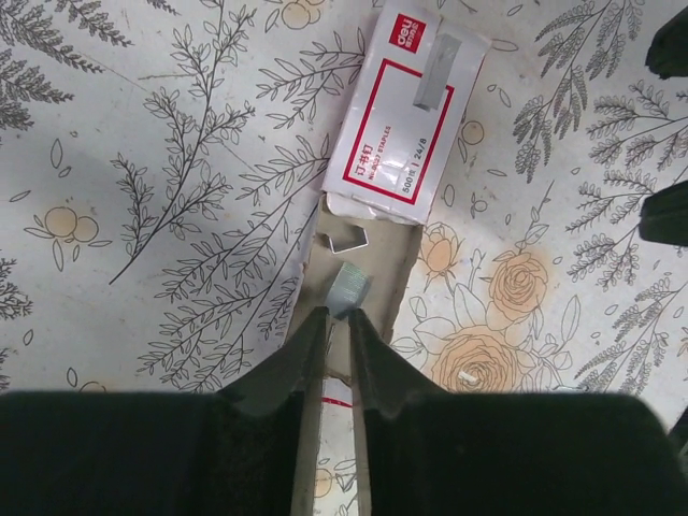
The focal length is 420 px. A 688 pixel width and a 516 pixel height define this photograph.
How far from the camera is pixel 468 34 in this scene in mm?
143

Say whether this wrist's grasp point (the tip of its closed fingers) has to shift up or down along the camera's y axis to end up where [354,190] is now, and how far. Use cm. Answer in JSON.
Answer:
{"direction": "up", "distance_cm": 4.3}

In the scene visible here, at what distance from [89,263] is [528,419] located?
0.148 meters

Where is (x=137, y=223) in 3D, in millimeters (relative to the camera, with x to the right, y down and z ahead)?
(-71, -14, 142)

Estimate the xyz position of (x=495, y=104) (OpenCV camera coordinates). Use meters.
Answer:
(0.058, -0.061, 0.161)

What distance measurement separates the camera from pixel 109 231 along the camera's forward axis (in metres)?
0.140

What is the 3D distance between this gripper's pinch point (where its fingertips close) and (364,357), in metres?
0.053

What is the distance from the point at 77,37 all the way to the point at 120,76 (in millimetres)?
16

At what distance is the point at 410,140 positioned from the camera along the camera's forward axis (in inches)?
5.61

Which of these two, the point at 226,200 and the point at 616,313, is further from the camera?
the point at 616,313

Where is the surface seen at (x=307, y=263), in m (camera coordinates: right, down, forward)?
(-0.014, 0.000, 0.155)

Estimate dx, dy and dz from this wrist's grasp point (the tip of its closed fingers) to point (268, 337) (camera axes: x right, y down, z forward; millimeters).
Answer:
(-25, 9, 6)

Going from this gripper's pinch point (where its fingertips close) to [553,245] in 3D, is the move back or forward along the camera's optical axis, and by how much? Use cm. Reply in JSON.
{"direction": "forward", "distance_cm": 2.5}

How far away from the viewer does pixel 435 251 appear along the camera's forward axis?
16.4 centimetres

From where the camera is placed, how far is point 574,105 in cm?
16.7

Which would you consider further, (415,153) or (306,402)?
(415,153)

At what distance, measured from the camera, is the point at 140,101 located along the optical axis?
13.7cm

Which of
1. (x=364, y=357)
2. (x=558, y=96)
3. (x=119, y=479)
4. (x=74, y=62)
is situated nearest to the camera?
(x=119, y=479)

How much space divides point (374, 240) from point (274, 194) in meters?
0.040

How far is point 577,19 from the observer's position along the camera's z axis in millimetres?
163

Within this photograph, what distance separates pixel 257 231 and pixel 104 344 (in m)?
0.066

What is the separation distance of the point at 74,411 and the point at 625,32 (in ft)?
0.714

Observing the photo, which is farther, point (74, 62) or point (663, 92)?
point (663, 92)

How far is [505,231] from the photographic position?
0.169m

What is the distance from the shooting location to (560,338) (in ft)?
0.592

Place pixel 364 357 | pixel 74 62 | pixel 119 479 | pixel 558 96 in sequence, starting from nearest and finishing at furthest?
pixel 119 479
pixel 364 357
pixel 74 62
pixel 558 96

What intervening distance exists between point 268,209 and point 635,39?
0.538 feet
